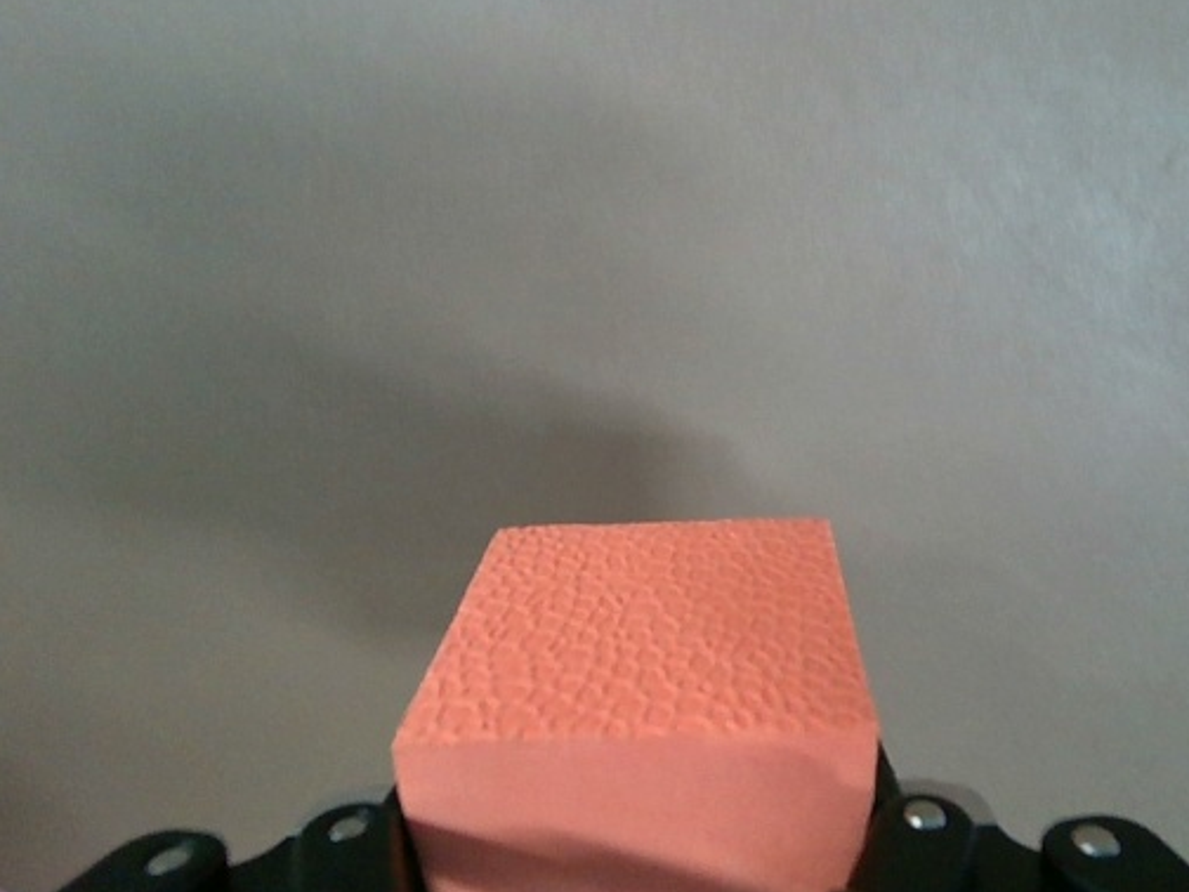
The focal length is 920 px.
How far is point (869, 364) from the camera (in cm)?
21.8
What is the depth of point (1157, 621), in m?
0.231
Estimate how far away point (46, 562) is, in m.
0.233
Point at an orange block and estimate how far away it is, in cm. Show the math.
Location: (638, 735)
Endpoints: (397, 737), (876, 737)
Size in the image = 876 − 397 = 479 px
Real size ≈ 5.7 cm
Distance from the camera = focal length × real size ÷ size in the image = 920 × 5.7 ÷ 479 = 10.9 cm
